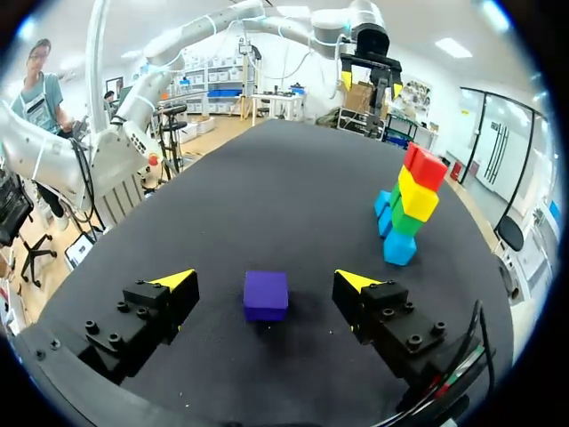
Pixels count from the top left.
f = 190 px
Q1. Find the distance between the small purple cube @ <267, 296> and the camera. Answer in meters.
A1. 0.118 m.

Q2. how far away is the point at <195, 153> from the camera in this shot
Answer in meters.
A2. 2.302 m.

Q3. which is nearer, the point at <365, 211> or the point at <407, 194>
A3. The point at <407, 194>.

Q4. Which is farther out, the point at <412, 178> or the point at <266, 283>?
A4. The point at <412, 178>.

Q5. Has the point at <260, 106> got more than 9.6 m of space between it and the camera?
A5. No.

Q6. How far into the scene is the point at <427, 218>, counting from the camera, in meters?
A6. 0.143 m.

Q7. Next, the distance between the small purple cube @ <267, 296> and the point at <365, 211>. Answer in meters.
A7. 0.205 m.

